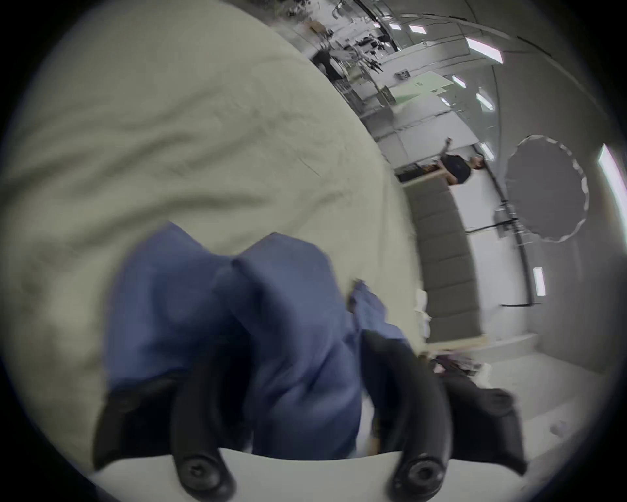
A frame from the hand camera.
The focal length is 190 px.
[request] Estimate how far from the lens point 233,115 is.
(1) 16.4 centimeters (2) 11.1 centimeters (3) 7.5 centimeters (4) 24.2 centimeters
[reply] 1
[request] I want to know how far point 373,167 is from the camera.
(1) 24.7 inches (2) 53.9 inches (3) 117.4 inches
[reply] 1
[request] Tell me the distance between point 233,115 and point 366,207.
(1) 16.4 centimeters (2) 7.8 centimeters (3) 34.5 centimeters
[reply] 3
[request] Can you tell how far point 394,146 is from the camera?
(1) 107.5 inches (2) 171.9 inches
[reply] 1
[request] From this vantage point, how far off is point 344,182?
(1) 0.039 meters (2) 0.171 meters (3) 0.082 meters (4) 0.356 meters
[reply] 4
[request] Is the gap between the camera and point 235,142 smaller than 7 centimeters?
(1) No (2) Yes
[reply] 1
